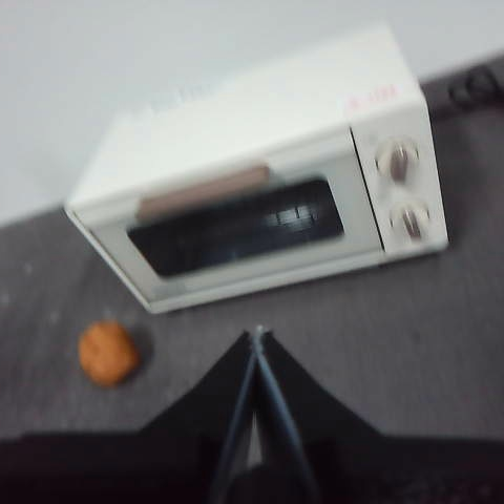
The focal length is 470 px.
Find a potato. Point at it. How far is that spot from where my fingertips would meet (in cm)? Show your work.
Where the fingertips would meet: at (260, 341), depth ≈ 13.4 cm
Potato: at (108, 351), depth ≈ 52.7 cm
Ahead = object depth − fingertip depth = 52.7 − 13.4 = 39.3 cm
Right of the fingertips ≈ -16.8 cm
Down from the fingertips ≈ 8.6 cm
Total distance = √(ahead² + right² + down²) = √(39.3² + (-16.8)² + 8.6²) = 43.6 cm
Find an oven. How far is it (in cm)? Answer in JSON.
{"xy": [263, 173], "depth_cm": 42.3}
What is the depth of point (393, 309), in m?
0.499
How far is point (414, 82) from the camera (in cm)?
40.7
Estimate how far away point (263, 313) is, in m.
0.558
